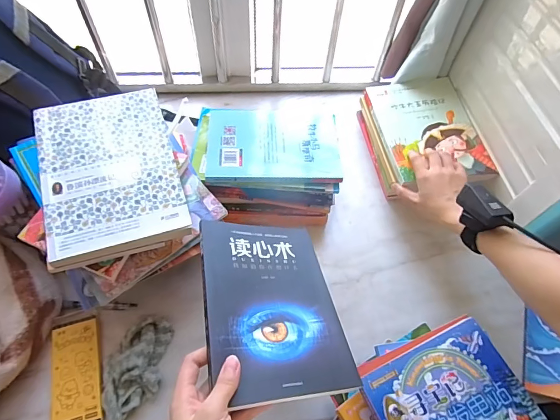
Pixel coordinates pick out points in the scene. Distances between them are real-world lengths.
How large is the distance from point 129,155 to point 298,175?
0.772 feet

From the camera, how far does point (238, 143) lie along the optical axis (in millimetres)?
578

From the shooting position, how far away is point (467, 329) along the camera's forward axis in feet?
1.489

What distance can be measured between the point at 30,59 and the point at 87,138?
0.212 meters

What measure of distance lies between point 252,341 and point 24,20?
58.4 cm

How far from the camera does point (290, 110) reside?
82.9cm

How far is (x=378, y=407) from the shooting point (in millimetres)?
406

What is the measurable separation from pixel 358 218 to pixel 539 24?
0.379 m

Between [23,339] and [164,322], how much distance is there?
0.569ft

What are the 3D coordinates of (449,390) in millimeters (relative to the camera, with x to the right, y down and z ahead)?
(195, 207, 420)

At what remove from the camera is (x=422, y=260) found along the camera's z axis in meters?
0.621

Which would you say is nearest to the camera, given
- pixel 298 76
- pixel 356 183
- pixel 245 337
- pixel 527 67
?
pixel 245 337

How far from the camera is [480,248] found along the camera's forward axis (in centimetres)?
46.6

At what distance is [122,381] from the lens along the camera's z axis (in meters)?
0.476

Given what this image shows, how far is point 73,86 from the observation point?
2.060 feet

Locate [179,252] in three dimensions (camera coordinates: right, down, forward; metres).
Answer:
(-0.133, 0.057, 0.485)

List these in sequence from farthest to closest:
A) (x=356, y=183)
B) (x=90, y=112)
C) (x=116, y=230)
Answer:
1. (x=356, y=183)
2. (x=90, y=112)
3. (x=116, y=230)

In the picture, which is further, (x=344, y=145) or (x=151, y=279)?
(x=344, y=145)

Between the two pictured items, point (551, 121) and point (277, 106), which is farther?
point (277, 106)

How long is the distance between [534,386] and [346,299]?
0.282 meters

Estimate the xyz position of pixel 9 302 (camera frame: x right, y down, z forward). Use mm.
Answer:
(-359, 123, 485)

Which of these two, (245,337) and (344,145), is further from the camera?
(344,145)

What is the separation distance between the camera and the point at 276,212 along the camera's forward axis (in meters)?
0.616
